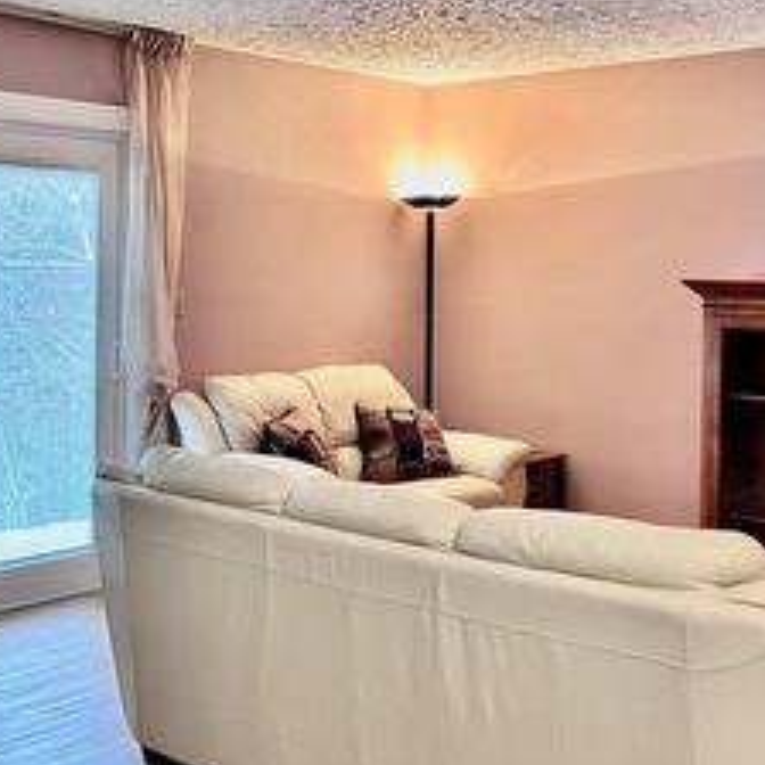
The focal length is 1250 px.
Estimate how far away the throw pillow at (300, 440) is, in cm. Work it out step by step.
Edges: (257, 438), (334, 460)
Physical size ≈ 33.9 cm
Apparent size = √((334 - 257)² + (460 - 438)²) = 80 px
Depth = focal length · physical size / apparent size = 1250 · 33.9 / 80 = 529.7 cm
